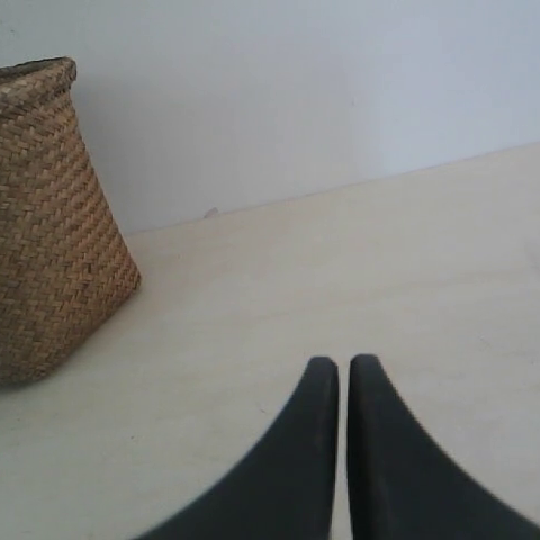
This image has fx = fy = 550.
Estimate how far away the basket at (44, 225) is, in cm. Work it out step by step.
Real size: about 27.9 cm
Edges: (64, 57), (64, 361)
Apparent size = 361 - 57 = 304 px
Distance from the camera = focal length * real size / apparent size = 550 * 27.9 / 304 = 50.5 cm
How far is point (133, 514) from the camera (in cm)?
34.5
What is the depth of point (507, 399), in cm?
35.2
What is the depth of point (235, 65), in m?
0.629
